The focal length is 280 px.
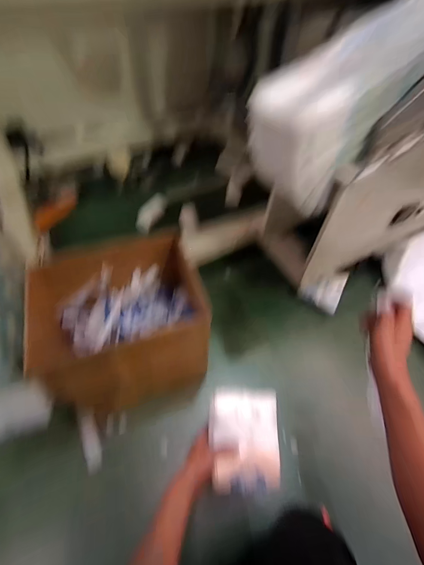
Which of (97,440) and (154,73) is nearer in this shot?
(97,440)

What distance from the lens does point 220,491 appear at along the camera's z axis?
52.4cm

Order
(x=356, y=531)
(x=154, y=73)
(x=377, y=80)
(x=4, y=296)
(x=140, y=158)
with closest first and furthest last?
(x=377, y=80) < (x=4, y=296) < (x=356, y=531) < (x=154, y=73) < (x=140, y=158)

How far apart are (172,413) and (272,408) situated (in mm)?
381

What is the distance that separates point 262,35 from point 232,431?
1.149 meters

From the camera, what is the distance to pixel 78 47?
1132 mm

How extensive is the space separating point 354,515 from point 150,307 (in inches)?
28.45

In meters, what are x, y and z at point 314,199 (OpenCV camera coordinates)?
(0.211, -0.170, 0.583)

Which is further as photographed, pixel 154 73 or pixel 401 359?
pixel 154 73

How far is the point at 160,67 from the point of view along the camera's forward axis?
1.252m

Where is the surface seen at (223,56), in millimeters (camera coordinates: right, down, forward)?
(44, -869, 1091)

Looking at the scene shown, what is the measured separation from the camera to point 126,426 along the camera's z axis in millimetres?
803

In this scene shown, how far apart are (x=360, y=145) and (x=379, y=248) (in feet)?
2.500

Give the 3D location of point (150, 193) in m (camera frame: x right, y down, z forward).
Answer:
(-0.315, -0.456, 1.453)

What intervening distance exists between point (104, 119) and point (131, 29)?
363 mm

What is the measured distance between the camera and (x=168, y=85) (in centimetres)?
132.1

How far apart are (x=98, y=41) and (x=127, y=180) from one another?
0.538 m

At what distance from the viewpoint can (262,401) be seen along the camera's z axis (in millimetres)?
584

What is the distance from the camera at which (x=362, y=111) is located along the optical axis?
0.477 m

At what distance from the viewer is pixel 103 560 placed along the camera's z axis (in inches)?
25.46

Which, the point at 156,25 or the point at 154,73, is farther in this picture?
the point at 154,73

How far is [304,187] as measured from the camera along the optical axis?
540mm

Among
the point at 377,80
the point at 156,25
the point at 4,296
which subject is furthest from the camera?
the point at 156,25
